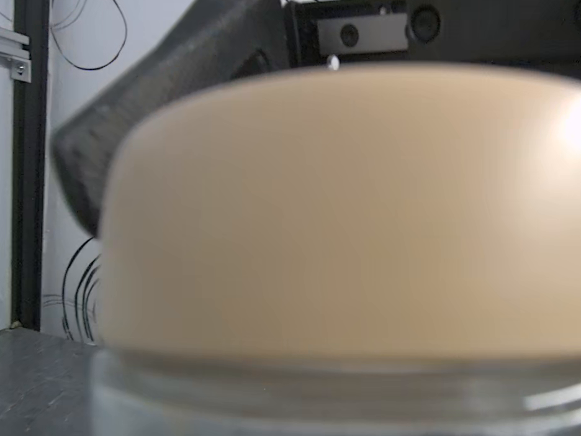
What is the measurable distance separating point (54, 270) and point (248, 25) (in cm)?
85.0

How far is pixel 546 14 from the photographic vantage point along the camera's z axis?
0.10m

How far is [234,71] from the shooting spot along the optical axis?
4.02 inches

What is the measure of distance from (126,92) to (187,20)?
33 mm

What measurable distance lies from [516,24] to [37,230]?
2.862 ft

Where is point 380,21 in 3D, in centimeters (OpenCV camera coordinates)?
(2.6, -5.1, 12.2)

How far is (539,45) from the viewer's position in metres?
0.10

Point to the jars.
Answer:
(385,417)

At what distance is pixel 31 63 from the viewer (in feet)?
2.57

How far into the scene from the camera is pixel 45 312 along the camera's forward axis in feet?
2.84

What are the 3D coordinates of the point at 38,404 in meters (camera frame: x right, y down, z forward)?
(-0.319, 0.235, 0.621)

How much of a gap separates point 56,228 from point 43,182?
7.3 cm

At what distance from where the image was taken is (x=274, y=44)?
0.393 ft

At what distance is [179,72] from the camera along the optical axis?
86 mm

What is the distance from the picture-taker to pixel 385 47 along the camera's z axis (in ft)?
0.40
